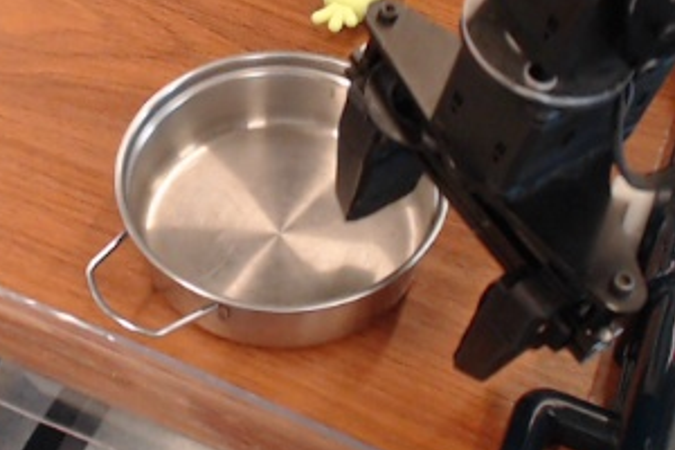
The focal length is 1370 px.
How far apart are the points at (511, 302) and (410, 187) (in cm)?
7.7
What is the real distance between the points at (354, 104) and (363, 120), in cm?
0.5
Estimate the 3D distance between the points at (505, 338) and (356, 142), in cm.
6.5
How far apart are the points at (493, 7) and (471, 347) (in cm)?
10.4
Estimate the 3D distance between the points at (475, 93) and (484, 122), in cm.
0.7
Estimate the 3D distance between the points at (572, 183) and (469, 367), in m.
0.064
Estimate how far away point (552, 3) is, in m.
0.281
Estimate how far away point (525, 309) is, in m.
0.328
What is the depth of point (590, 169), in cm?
33.6
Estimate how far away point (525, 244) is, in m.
0.342
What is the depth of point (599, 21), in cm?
27.9
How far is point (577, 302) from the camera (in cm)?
33.2
